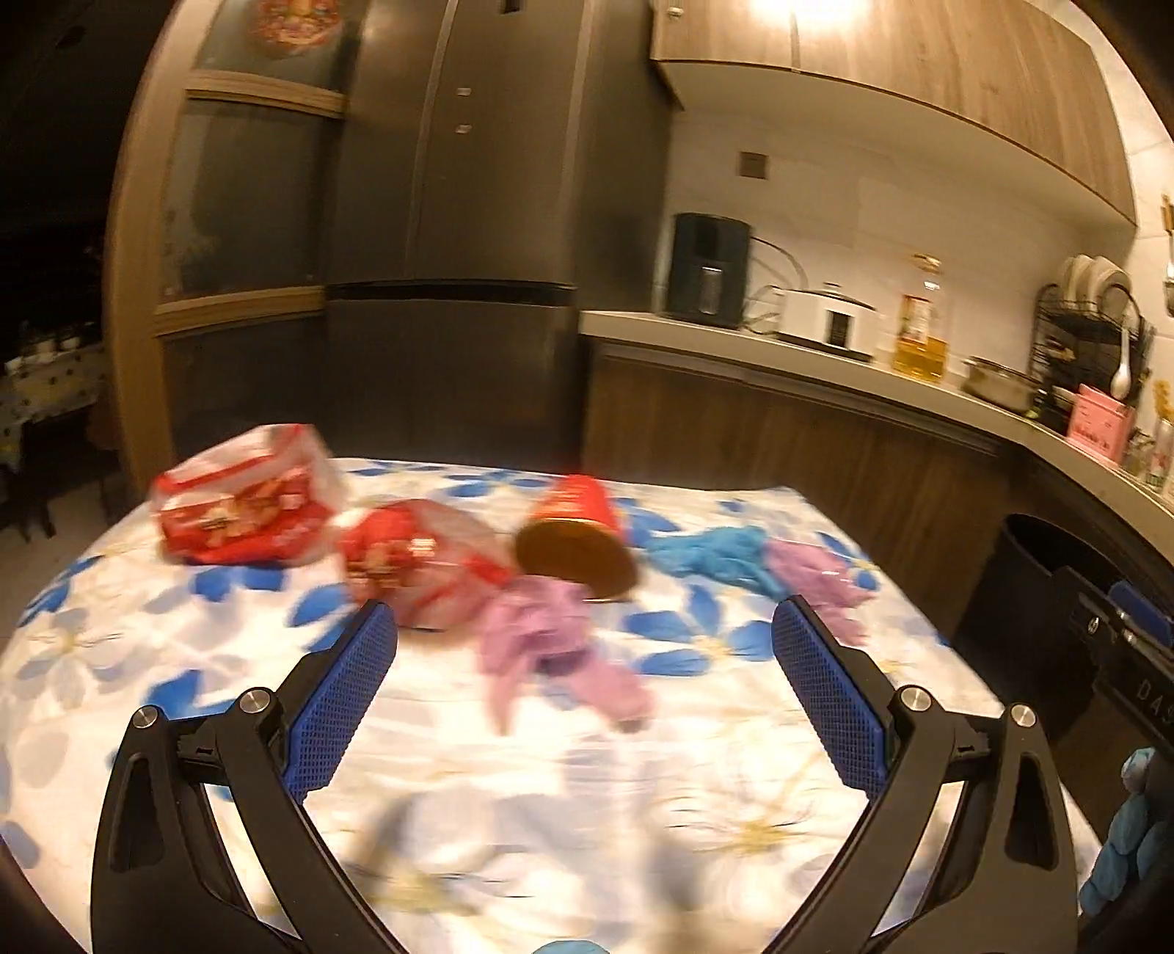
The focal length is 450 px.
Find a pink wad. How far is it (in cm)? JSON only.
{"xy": [536, 627], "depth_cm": 21.5}
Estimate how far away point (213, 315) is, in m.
0.747
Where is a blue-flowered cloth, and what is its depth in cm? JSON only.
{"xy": [560, 836], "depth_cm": 13.8}
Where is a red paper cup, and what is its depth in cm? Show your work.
Location: (572, 538)
Edges: (531, 515), (629, 551)
Span in the image = √((629 − 531)² + (551 − 515)²) = 104 px
Actual span ≈ 6.3 cm
Distance = focal length × actual span ÷ span in the image = 450 × 6.3 ÷ 104 = 27.3 cm
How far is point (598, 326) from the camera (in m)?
0.880
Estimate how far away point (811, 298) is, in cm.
91.7
